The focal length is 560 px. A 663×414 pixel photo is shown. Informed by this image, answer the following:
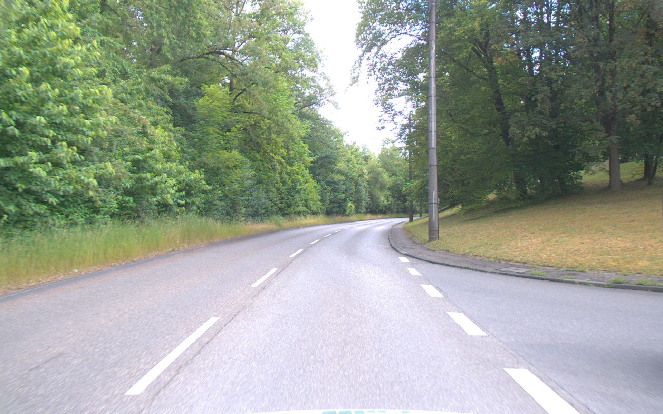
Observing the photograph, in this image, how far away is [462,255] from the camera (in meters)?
16.6

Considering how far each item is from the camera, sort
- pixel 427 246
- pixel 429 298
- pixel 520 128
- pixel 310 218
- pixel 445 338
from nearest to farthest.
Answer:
pixel 445 338, pixel 429 298, pixel 427 246, pixel 520 128, pixel 310 218

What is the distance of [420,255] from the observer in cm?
1701

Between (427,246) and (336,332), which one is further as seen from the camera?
(427,246)

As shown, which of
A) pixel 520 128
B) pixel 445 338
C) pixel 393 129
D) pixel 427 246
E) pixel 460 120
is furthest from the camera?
pixel 393 129

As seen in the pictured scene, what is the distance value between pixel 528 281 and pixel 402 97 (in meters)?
16.3

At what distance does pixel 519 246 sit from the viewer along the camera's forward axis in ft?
51.6

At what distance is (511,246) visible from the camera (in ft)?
52.7

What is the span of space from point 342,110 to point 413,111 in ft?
122

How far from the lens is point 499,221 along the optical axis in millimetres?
22795

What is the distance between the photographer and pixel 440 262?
51.0 feet

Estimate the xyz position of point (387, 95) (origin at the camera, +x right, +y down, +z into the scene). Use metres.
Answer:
(2.41, -4.96, 26.73)

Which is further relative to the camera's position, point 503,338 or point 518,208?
point 518,208

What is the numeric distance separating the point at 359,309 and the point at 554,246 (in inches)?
332

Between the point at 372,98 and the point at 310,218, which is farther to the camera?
the point at 310,218

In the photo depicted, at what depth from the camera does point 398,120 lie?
29.0 metres

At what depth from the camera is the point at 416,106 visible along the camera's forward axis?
87.1 feet

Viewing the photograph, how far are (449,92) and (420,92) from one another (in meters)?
1.56

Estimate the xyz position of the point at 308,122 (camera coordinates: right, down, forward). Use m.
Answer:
(-2.79, -7.72, 55.60)

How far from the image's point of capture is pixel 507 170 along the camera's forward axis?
88.9 ft

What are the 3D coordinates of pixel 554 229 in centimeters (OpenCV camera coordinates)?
(680, 78, 1740)

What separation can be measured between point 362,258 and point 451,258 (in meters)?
2.61

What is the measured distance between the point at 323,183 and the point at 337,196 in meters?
2.08
